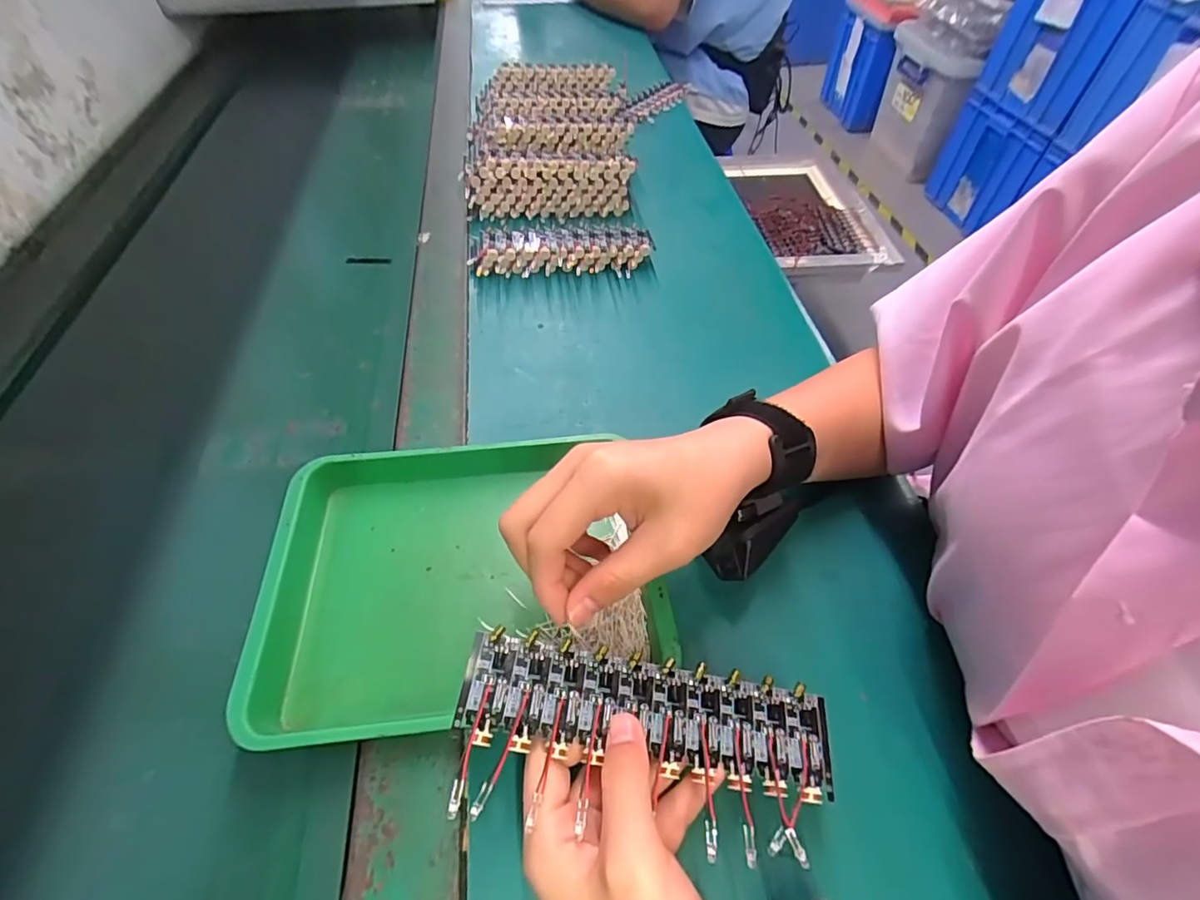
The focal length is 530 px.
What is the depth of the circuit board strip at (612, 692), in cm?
22.9
